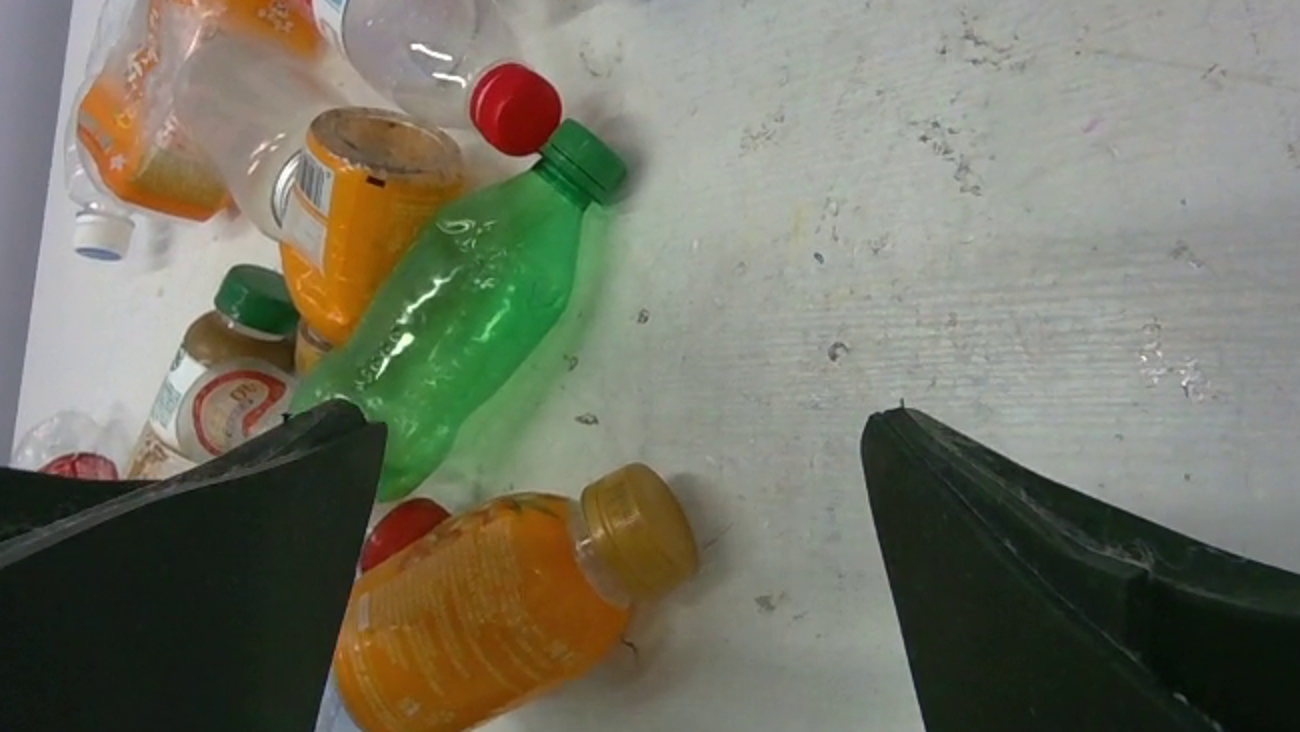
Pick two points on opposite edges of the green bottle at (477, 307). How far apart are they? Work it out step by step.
True size ≈ 5.7 cm
Edges: (409, 252), (531, 352)
Size in the image = sqrt((531 - 409)^2 + (352 - 252)^2) = 158 px
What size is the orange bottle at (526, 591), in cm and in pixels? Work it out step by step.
True size ≈ 12.2 cm
Edges: (337, 684), (683, 514)
Size in the image = sqrt((683 - 337)^2 + (684 - 514)^2) = 386 px
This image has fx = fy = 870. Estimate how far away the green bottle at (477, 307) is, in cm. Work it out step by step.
Depth = focal length * true size / size in the image = 870 * 5.7 / 158 = 31.4 cm
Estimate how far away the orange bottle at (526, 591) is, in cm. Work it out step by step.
Depth = focal length * true size / size in the image = 870 * 12.2 / 386 = 27.5 cm
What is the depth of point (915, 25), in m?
0.271
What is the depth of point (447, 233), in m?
0.312
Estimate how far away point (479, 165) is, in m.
0.368
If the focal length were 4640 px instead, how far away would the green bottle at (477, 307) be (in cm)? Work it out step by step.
Depth = focal length * true size / size in the image = 4640 * 5.7 / 158 = 167.4 cm
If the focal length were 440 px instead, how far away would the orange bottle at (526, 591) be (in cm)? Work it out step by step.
Depth = focal length * true size / size in the image = 440 * 12.2 / 386 = 13.9 cm
